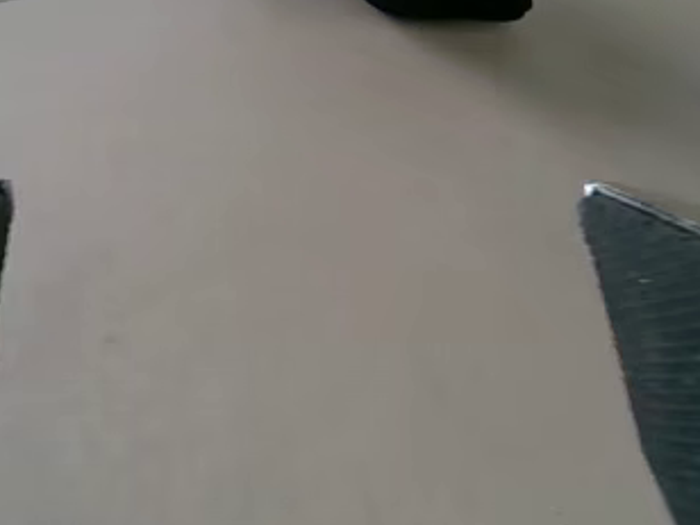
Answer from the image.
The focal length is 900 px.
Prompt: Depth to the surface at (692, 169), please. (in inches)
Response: Looks like 11.6 inches.

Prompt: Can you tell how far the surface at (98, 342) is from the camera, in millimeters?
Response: The camera is 170 millimeters from the surface at (98, 342).

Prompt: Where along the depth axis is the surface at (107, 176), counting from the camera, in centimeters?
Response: I'd estimate 20.1 centimeters.

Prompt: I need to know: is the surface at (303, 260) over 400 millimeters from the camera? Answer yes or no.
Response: No.

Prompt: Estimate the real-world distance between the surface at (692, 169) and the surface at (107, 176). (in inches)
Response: About 7.3 inches, straight-line.

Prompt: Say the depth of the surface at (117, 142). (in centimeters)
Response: 21.0 centimeters from the camera.

